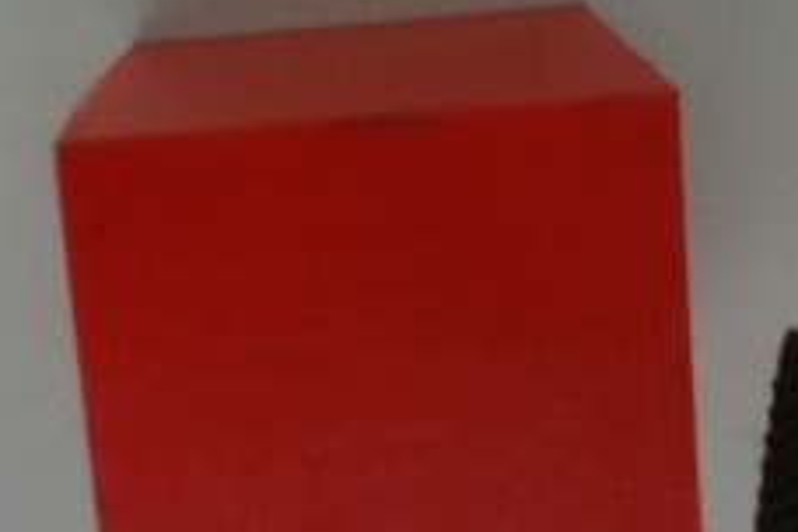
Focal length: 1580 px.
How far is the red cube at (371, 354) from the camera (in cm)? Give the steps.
Real size ≈ 4.8 cm
Edges: (82, 369), (686, 338)
Apparent size = √((686 - 82)² + (369 - 338)²) = 605 px
Distance = focal length × real size / apparent size = 1580 × 4.8 / 605 = 12.5 cm
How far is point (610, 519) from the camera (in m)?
0.128
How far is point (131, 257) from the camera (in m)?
0.127
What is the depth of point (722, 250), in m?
0.172
